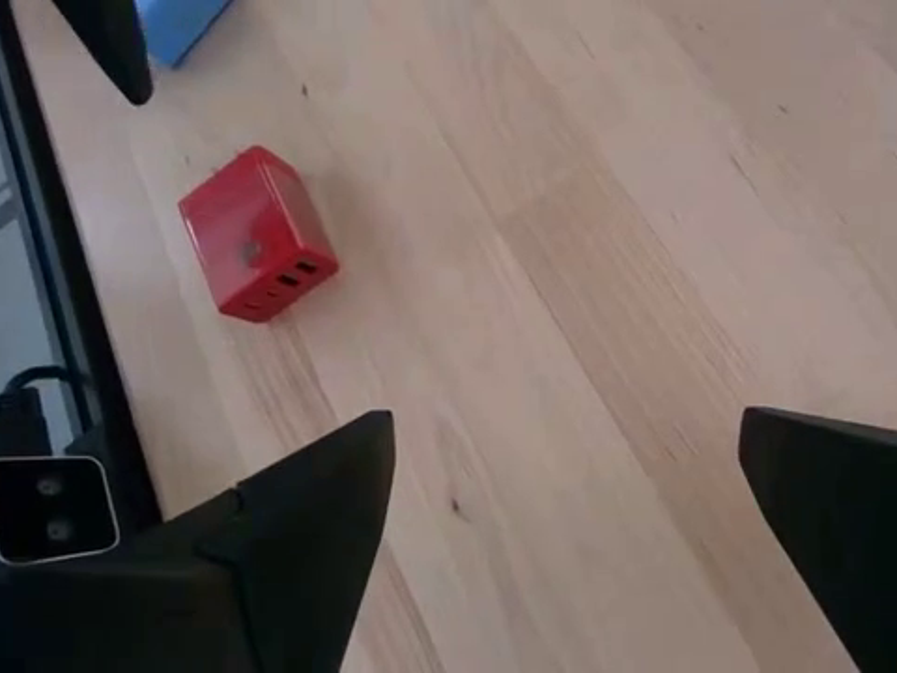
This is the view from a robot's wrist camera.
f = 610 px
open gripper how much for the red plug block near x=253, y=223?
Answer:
5 cm.
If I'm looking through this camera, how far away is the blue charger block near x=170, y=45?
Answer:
30 cm.
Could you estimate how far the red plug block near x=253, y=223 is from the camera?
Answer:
24 cm.
